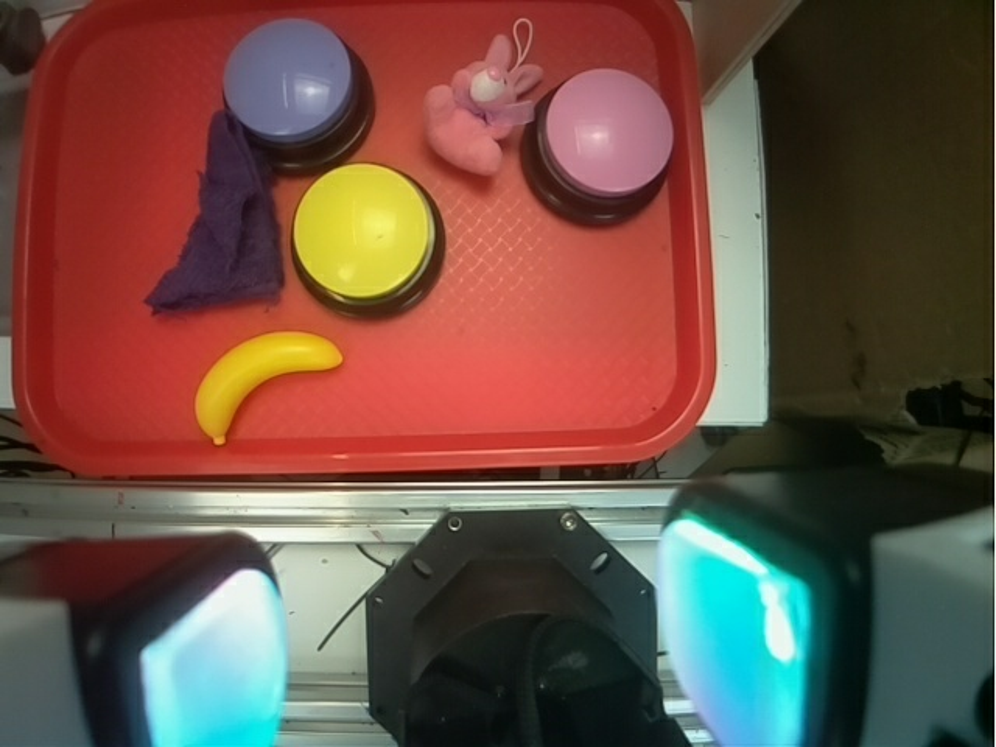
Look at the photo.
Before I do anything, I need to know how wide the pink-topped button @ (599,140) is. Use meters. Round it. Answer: 0.07 meters.
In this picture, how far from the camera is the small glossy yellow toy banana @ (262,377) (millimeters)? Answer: 280 millimeters.
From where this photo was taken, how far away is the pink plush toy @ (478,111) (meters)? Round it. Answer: 0.28 meters.
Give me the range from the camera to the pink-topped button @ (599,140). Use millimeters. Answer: 273 millimeters.
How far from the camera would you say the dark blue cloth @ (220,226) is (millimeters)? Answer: 269 millimeters.
